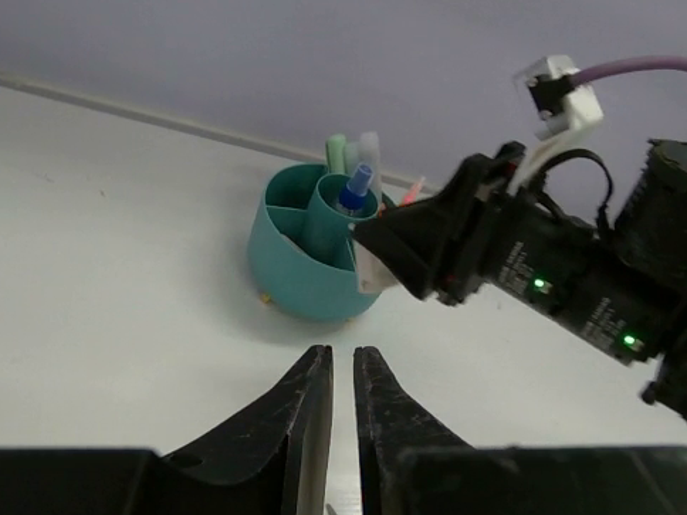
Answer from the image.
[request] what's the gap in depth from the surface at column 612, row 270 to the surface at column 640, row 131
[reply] 49.2 cm.
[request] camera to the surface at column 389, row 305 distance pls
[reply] 60.9 cm.
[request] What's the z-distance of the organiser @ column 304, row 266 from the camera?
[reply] 48.5 cm.
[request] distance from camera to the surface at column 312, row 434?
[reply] 10.7 cm.
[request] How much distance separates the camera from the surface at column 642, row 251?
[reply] 27.5 cm.
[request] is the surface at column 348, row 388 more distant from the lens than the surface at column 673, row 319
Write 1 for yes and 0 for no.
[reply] 1
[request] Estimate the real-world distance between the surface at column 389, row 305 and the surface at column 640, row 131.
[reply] 47.8 cm.
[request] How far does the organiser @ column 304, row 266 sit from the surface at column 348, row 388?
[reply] 12.5 cm.
